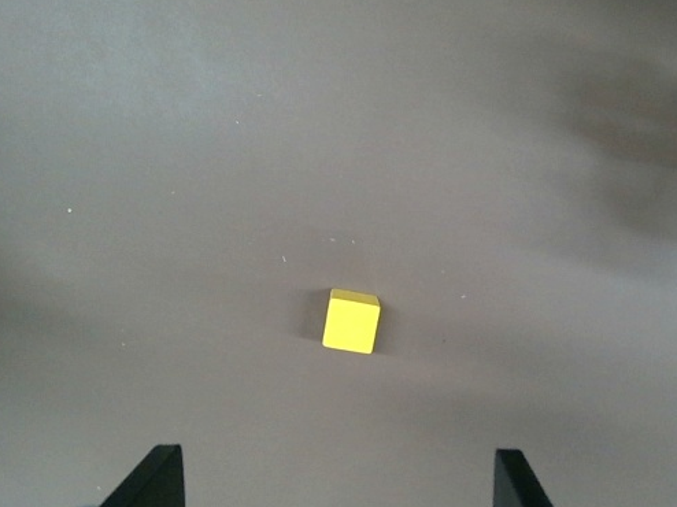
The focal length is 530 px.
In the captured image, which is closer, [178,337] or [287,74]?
[287,74]

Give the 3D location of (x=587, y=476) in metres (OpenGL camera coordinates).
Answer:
(0.290, -0.260, -0.588)

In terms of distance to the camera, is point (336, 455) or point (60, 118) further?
point (336, 455)

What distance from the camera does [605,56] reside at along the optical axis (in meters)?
0.521

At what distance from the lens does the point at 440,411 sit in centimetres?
58.1

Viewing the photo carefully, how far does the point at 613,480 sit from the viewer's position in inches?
23.17

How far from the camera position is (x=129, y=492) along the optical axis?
12.5 cm

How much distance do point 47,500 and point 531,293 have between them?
0.583 meters

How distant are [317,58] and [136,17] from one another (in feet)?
0.577

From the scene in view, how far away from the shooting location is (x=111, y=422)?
0.590 m

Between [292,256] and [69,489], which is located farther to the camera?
[69,489]

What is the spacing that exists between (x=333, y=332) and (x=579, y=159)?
12.19 inches

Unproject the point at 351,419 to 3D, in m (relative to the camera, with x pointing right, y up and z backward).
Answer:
(0.015, -0.185, -0.584)

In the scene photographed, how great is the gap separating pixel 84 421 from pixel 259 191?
0.318 m

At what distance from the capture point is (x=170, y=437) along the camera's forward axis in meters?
0.591

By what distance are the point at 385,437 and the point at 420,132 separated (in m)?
0.335

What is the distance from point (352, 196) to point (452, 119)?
0.419 feet

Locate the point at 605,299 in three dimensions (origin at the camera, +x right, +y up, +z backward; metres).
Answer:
(0.292, -0.050, -0.557)

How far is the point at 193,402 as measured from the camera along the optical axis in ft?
1.917

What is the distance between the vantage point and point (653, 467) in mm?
585

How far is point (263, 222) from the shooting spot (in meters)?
0.554
